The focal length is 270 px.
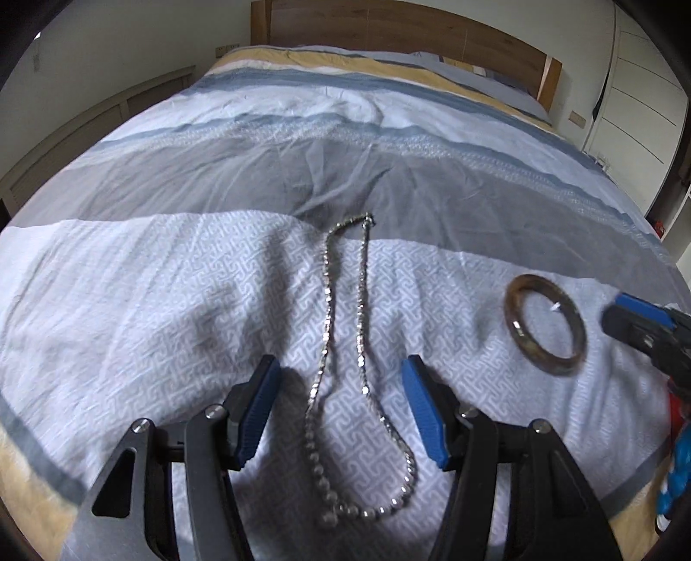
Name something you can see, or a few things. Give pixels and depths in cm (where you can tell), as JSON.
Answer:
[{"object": "brown bangle", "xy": [545, 323]}, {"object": "silver bead necklace", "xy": [345, 367]}, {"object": "bed cover", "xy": [172, 302], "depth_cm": 12.0}, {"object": "wooden headboard", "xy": [388, 30]}]

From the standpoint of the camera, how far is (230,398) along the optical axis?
0.265 ft

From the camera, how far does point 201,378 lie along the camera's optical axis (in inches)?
3.89

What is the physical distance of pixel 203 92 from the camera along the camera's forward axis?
0.53 m

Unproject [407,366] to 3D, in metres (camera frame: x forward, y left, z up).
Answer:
(0.108, -0.028, -0.032)

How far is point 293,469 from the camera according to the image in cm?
8.3

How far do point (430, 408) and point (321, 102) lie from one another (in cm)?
49.9

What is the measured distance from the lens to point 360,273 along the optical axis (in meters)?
0.15

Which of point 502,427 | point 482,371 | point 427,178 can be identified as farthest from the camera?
point 427,178

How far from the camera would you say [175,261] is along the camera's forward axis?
0.14 metres

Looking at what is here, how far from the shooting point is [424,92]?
24.19 inches

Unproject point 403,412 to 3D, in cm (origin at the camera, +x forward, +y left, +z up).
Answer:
(10.3, -2.6, -5.2)

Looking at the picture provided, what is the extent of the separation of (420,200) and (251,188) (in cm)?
13.4

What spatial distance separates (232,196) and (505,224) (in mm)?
225

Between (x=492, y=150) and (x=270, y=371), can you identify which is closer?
(x=270, y=371)

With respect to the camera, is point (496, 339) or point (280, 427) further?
point (496, 339)

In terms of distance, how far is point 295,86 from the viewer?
51.7cm

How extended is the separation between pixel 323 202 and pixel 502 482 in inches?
7.99
